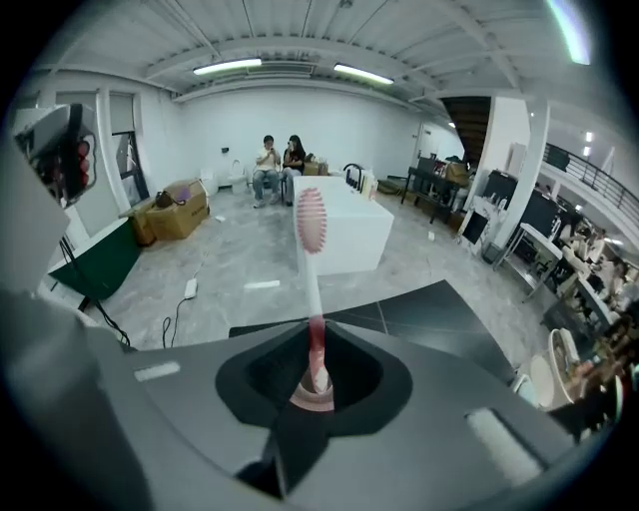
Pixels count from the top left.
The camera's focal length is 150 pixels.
Distance of the spot at (225, 139) from the lens in centimeters?
293 cm
how far away is the spot at (430, 291) from the camera in this shot
(in centimeters)
29 cm
If I drew a straight line from the spot at (300, 157) to the spot at (458, 252), how long would it be in centimeters?
311 cm
What's the distance from my viewpoint to the spot at (362, 128) in centimeters?
329 cm
Determine the additional camera distance of the spot at (300, 157) over the spot at (458, 252). (in centimeters)
78 cm
the camera and the spot at (401, 211) more than 200 cm apart?
Yes
How far off is the spot at (289, 253) from whoever took this picture in centimeters?
158 cm
